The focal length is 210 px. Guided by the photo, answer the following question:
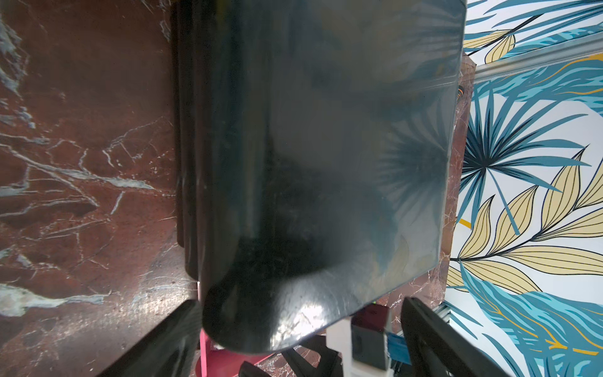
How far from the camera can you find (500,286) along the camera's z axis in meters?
0.63

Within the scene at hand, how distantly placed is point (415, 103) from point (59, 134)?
282 millimetres

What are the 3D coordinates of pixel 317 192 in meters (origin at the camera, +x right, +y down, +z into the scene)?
(0.009, 0.002, 0.110)

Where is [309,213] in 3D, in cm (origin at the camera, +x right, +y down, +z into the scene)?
(0.5, 1.2, 10.7)

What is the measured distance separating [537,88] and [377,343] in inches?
32.21

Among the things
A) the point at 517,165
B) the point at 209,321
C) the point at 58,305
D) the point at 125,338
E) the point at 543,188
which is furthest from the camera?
the point at 517,165

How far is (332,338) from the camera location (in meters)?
0.17

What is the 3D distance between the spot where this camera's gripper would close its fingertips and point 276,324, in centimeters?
1.4

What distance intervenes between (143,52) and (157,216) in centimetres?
14.7

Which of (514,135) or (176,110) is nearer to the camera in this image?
(176,110)

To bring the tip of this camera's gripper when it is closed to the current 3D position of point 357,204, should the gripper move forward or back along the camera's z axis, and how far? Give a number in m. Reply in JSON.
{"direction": "forward", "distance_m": 0.031}

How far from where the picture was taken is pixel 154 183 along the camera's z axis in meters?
0.21

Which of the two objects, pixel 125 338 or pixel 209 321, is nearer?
pixel 209 321

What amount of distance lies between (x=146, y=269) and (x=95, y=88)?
162mm

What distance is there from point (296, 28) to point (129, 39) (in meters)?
0.19

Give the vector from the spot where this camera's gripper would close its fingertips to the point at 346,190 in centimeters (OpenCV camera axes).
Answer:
(2.6, -4.9, 2.6)

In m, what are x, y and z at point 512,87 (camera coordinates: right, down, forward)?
(0.625, -0.277, 0.620)

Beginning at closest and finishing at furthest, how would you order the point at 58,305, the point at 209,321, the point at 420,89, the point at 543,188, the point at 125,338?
1. the point at 209,321
2. the point at 420,89
3. the point at 58,305
4. the point at 125,338
5. the point at 543,188

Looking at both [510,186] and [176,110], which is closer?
[176,110]

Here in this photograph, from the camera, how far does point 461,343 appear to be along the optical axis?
0.217ft

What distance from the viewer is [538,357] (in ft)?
1.84

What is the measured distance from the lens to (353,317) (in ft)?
0.53

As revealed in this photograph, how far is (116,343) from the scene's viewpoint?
207 millimetres

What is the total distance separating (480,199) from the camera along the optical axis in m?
0.67

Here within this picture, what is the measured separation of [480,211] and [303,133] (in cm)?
81.3

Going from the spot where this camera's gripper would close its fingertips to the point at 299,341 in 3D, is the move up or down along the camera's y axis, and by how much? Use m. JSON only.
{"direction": "down", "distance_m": 0.021}

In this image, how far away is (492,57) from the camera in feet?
2.00
